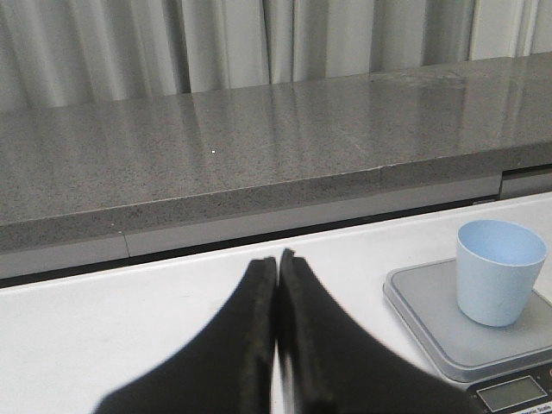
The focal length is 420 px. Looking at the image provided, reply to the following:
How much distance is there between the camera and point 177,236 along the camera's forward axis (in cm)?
60.3

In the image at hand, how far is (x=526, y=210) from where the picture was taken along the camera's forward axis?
0.664 metres

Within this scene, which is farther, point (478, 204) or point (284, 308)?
point (478, 204)

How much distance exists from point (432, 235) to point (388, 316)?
0.619ft

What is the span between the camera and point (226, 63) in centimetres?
112.7

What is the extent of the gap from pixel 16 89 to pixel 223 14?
0.538 m

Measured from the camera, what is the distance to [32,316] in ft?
1.705

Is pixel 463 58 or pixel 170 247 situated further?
pixel 463 58

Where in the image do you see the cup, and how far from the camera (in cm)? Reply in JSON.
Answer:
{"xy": [499, 272], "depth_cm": 37.2}

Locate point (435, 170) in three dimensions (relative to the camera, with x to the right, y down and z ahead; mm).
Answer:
(239, -26, 641)

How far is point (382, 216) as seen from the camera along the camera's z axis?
670mm

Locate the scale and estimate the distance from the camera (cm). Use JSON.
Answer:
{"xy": [431, 323], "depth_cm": 42.1}

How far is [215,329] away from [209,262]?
0.528 metres

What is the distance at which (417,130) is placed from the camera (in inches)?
29.33

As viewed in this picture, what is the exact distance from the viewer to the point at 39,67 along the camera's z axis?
1013 millimetres

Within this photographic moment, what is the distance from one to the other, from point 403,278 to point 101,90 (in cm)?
91.1

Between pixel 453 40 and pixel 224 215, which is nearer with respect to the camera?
pixel 224 215

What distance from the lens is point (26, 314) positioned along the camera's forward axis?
1.717 feet

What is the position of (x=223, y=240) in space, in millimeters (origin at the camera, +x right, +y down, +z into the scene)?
(-78, 77, 624)
